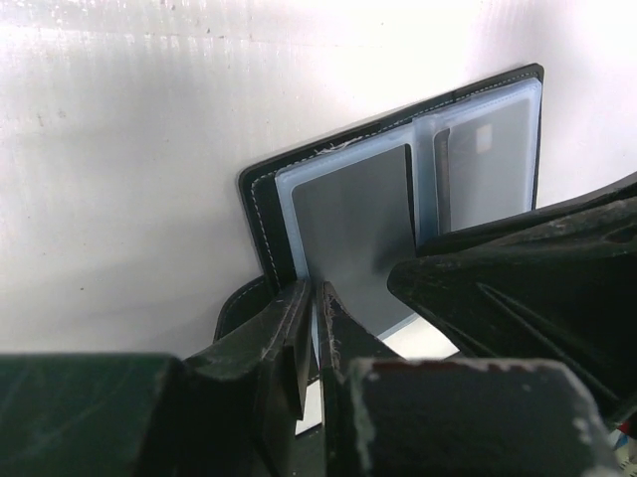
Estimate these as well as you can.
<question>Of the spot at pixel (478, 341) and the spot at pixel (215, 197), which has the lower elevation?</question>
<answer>The spot at pixel (215, 197)</answer>
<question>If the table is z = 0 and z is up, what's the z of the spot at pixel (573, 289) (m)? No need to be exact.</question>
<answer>0.08 m</answer>
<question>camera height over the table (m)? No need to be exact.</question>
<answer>0.12 m</answer>
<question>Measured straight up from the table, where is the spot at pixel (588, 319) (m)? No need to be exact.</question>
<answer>0.08 m</answer>
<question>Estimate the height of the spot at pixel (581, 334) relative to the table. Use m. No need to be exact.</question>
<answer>0.08 m</answer>
